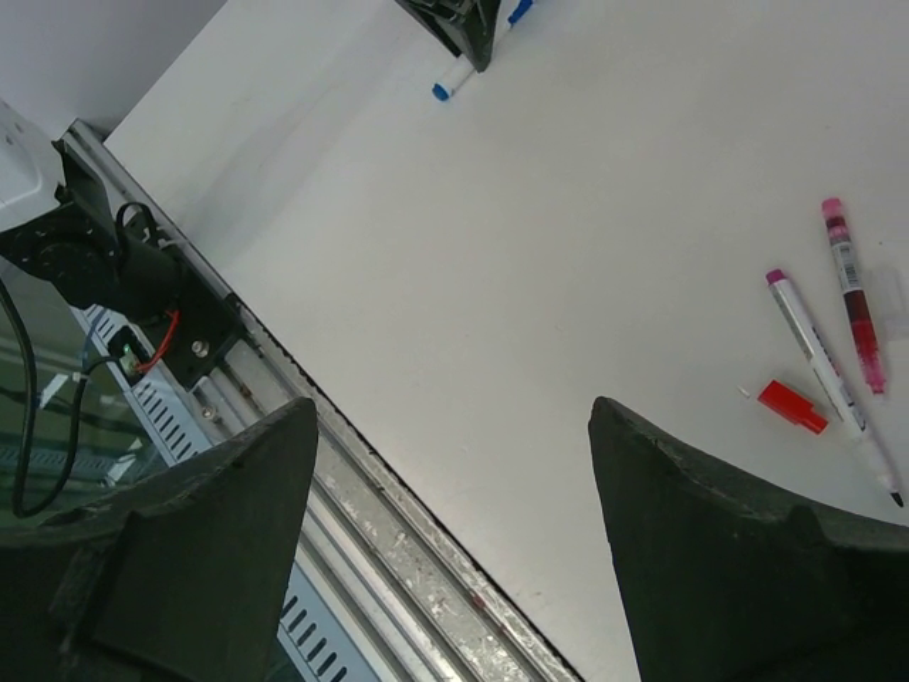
How far do I shift left or right to line up with the red cap located at <777, 397>, in inches? Roughly is fine.

7 inches to the right.

How far is the magenta pen located at <838, 230> from my fingertips, in inches? Roughly is fine.

11 inches.

In this picture, how far from the camera is the red cap located at <777, 397>, in inches? Roughly is fine.

12 inches.

